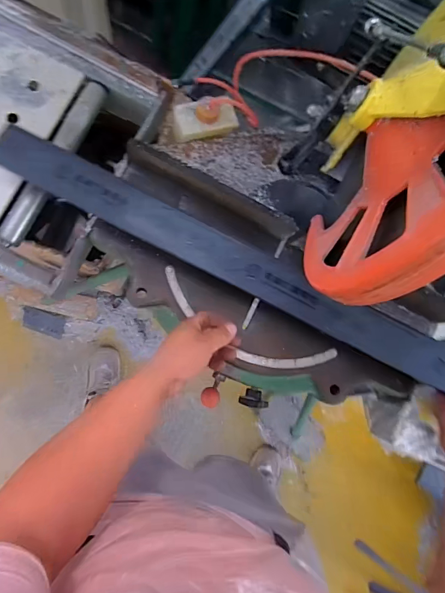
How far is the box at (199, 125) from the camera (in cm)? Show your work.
Edge pixels: (172, 126), (236, 112)
Physical span ≈ 10.6 cm
Span in pixels = √((236 - 172)² + (126 - 112)²) = 66 px
Focal length ≈ 380 px
Distance from the camera = focal length · physical span / span in pixels = 380 · 10.6 / 66 = 61.0 cm
